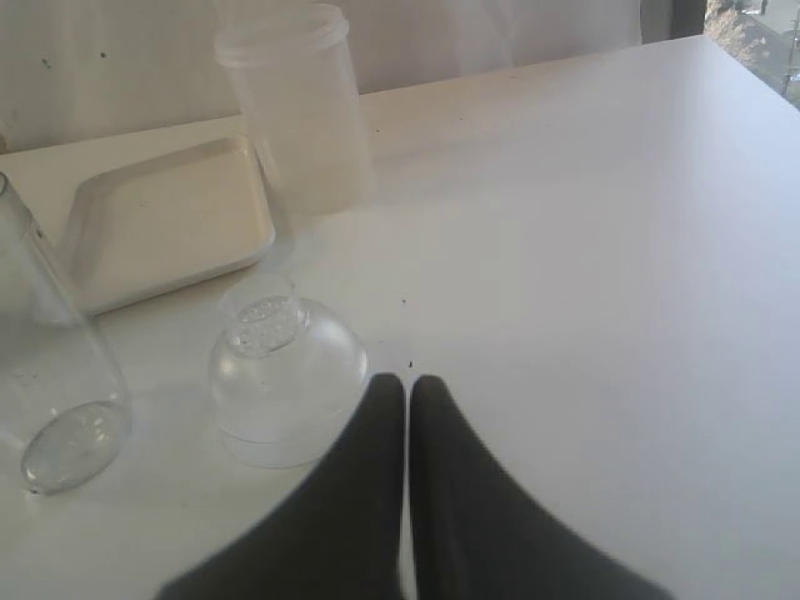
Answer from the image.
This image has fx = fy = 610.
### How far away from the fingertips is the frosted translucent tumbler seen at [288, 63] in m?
0.369 m.

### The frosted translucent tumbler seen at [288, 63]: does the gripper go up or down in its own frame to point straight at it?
Up.

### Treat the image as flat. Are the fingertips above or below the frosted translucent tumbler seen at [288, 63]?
Below.

